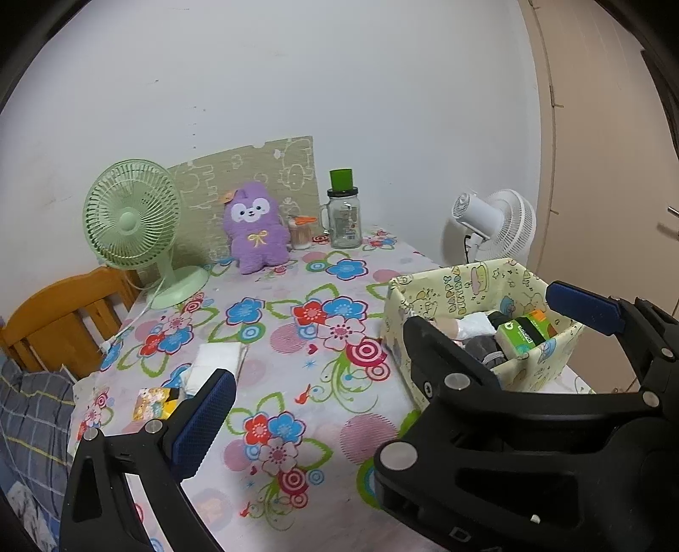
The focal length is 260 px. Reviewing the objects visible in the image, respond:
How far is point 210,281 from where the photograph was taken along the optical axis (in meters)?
0.56

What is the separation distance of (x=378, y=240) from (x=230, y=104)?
0.53 m

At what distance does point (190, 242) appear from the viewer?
61.2 cm

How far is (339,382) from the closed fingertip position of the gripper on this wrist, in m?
0.18

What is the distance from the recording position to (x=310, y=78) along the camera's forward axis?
1.649 feet

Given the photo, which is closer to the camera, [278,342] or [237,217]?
[278,342]

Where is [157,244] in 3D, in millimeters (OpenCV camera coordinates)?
(-357, -101, 404)

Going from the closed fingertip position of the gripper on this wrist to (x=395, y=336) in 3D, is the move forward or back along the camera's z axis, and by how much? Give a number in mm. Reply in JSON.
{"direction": "forward", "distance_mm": 155}

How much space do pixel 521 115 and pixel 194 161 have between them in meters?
1.26

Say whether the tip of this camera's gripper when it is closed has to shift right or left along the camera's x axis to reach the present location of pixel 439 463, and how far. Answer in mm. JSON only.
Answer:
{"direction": "right", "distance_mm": 21}

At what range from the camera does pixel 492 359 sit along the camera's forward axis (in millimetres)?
247

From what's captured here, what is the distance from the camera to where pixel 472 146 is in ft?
2.47

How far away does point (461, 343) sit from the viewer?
0.29m

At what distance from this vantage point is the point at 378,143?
0.66m

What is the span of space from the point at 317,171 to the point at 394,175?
0.791 ft

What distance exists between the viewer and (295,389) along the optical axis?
0.965ft

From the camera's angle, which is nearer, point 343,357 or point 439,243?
point 343,357

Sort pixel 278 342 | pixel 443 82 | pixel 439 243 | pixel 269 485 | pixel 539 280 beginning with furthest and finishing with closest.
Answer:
pixel 439 243 > pixel 443 82 > pixel 278 342 > pixel 539 280 > pixel 269 485

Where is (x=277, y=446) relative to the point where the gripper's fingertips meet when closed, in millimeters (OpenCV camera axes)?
(-66, 119, 100)

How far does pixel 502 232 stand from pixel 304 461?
0.80 m

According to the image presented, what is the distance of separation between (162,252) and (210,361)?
283 mm

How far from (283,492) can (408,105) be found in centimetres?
90.8

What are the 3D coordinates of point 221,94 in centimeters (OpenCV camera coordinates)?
(-30.0, -50.2, 44.9)

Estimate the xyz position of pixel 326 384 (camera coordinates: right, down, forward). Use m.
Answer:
(-0.019, 0.104, 0.298)

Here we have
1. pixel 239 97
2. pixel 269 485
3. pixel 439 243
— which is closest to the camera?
pixel 269 485

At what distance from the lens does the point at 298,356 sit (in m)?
0.34

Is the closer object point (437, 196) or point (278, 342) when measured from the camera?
point (278, 342)
